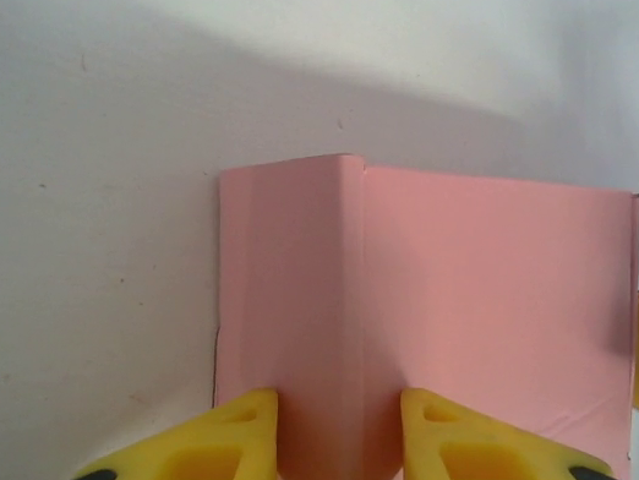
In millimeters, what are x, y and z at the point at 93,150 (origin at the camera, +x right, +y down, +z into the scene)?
(-42, -17, 91)

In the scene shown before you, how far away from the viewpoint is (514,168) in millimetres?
222

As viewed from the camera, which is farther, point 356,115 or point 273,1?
point 356,115

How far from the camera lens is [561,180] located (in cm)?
26.7

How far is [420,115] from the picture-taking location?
16.6 cm

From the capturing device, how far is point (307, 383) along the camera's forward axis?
86mm

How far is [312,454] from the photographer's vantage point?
0.085m

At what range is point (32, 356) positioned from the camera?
3.33 inches

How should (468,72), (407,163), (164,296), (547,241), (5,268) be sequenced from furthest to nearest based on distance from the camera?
(468,72) > (407,163) > (547,241) > (164,296) > (5,268)

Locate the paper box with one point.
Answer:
(489, 273)

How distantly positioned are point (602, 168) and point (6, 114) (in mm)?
353

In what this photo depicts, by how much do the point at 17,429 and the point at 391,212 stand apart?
7.5 cm

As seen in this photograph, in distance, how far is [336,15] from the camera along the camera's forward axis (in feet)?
0.442

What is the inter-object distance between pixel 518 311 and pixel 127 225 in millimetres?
96

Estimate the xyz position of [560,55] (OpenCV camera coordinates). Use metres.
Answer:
(0.135, -0.103, 0.261)

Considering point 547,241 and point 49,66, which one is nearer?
point 49,66

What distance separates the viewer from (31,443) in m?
0.085

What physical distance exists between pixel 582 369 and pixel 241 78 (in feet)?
0.447
